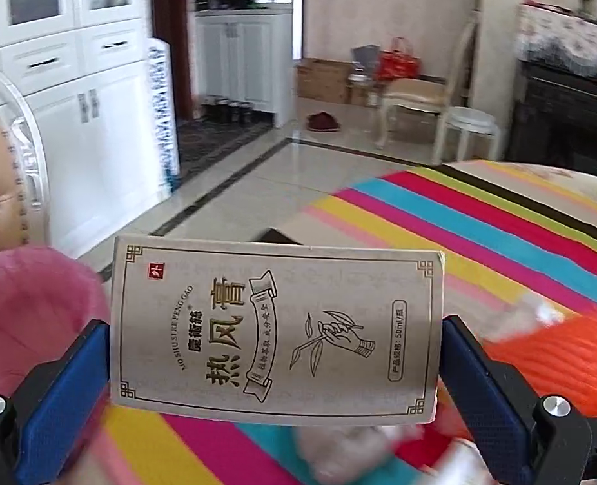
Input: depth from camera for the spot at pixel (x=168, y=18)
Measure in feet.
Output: 9.1 ft.
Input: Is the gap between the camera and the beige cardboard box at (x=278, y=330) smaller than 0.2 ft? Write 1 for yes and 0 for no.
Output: 0
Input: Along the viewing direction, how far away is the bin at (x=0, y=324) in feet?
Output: 1.3 ft.
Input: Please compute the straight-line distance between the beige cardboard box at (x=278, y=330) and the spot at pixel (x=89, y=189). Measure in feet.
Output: 5.8 ft.
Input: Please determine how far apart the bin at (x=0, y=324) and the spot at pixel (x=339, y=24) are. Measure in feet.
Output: 13.6 ft.
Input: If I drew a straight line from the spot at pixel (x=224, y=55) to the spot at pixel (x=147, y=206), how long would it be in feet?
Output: 5.5 ft.
